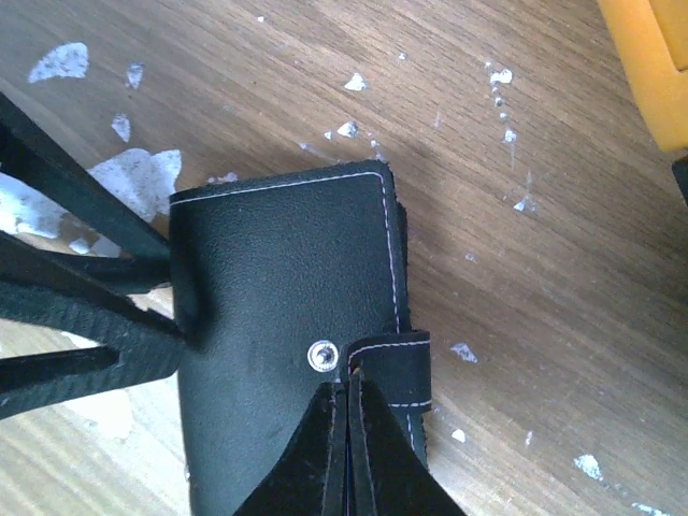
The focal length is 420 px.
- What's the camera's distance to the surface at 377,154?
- About 13.5 centimetres.
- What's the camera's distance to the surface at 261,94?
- About 14.2 centimetres.
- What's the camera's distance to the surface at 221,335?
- About 12.3 centimetres.
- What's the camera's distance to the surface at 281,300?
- About 11.9 centimetres.
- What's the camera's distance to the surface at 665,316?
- About 12.1 centimetres.
